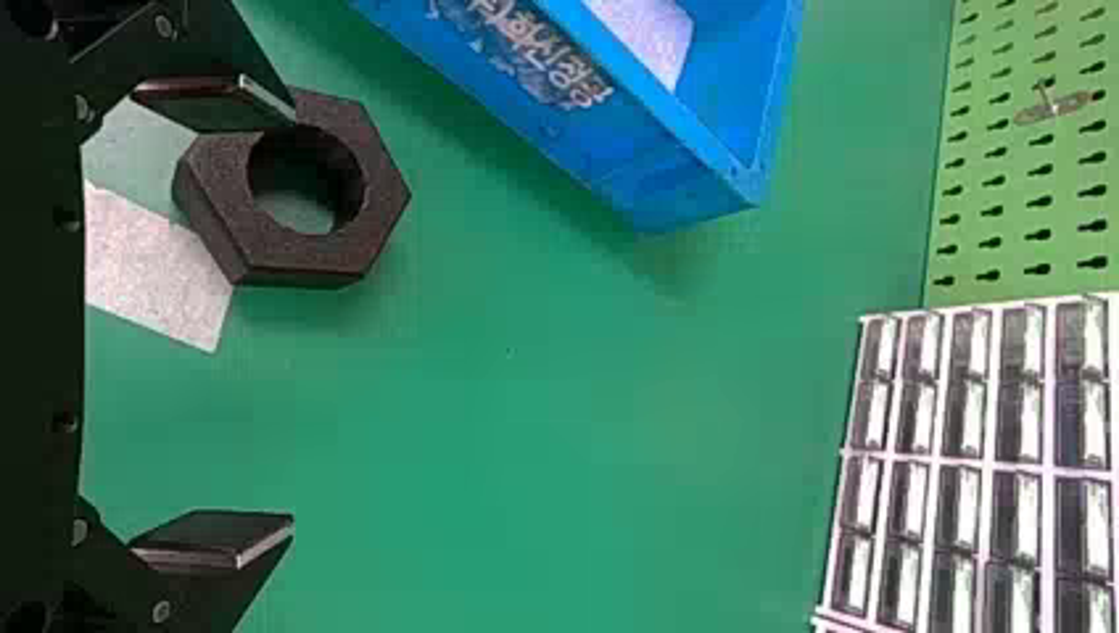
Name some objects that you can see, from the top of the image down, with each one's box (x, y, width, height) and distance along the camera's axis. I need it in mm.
1. green pegboard: [924, 0, 195, 306], 726 mm
2. blue plastic bin: [354, 0, 448, 232], 363 mm
3. metal pegboard hook: [1013, 76, 80, 51], 735 mm
4. black hexagonal nut: [172, 87, 240, 200], 228 mm
5. white paper sheet: [84, 182, 148, 171], 252 mm

